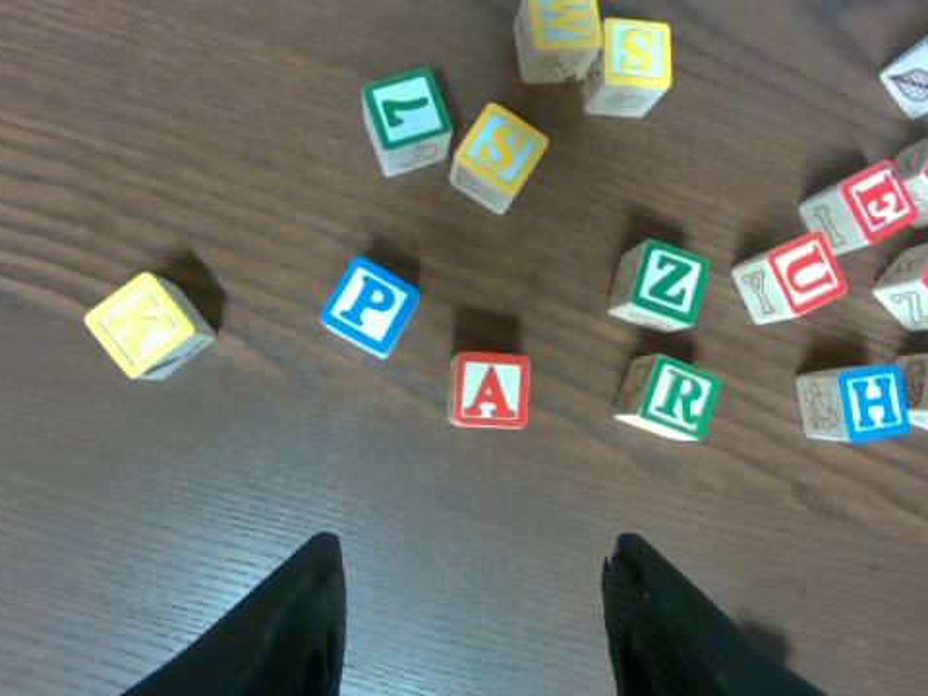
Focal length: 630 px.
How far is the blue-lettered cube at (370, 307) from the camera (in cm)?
24.4
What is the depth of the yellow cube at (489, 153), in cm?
25.9
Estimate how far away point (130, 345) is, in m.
0.235
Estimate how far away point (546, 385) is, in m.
0.283
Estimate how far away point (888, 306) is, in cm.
30.3
